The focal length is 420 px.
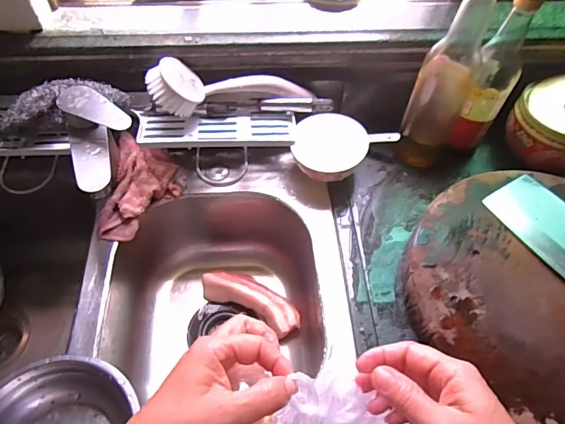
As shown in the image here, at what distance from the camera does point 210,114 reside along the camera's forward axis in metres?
0.57

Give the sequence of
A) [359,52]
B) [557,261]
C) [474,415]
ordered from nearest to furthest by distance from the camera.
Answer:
1. [474,415]
2. [557,261]
3. [359,52]

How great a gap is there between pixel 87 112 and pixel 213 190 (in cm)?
19.8

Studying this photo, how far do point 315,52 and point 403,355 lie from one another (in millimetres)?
410

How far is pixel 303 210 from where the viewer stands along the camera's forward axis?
589 mm

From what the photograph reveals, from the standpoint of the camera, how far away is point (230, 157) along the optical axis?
0.63 meters

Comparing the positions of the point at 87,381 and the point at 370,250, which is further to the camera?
the point at 370,250

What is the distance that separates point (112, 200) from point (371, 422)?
414mm

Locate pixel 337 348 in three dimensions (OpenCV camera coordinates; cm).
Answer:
(6.2, 15.5, 47.8)

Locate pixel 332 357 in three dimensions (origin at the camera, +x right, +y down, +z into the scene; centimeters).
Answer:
(5.6, 16.4, 47.3)

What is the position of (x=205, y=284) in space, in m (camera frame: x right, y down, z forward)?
(-0.120, 0.113, 0.652)

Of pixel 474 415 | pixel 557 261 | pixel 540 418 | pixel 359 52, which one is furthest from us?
pixel 359 52

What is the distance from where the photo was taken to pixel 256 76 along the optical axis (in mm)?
560

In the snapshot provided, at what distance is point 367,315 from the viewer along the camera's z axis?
500 millimetres

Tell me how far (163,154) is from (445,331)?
432mm

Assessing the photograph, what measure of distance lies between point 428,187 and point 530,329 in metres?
0.24

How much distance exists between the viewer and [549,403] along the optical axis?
1.351ft

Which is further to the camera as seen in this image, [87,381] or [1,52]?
[1,52]

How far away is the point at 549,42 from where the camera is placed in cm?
57.9

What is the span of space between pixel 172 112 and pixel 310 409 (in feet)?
1.27

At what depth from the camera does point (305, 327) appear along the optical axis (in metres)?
0.62

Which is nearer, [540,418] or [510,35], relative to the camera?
[540,418]

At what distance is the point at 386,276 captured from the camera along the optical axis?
1.736ft
